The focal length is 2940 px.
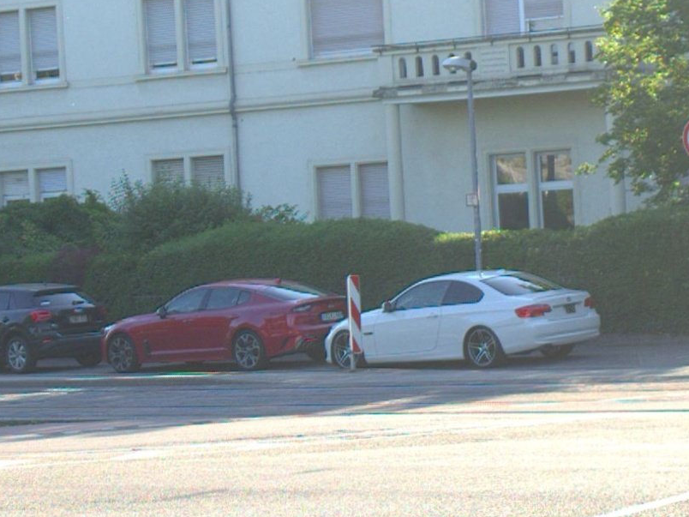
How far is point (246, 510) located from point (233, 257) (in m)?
35.5

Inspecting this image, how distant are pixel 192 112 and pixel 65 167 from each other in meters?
3.94

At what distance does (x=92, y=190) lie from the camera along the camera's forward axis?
71.8 metres

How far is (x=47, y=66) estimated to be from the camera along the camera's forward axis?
72.2 meters

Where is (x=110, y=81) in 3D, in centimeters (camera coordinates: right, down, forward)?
(-570, -428, 7129)

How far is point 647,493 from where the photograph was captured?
16.3 metres

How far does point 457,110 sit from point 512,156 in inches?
67.2

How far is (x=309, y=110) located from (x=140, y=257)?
51.6 feet

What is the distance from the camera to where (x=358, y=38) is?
68.4 meters

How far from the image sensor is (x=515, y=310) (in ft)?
139

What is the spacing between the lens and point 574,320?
42126 mm

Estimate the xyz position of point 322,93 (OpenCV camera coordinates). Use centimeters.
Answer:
(-51, -381, 6863)

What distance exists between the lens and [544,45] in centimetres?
6435

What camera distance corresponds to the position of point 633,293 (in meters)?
44.9

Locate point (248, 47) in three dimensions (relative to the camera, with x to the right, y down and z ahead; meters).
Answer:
(-2.27, -4.96, 69.51)

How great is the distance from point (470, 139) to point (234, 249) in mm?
16541

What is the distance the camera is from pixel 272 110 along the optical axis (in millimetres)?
69153

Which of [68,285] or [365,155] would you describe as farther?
[365,155]

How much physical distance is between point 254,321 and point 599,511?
3151 centimetres
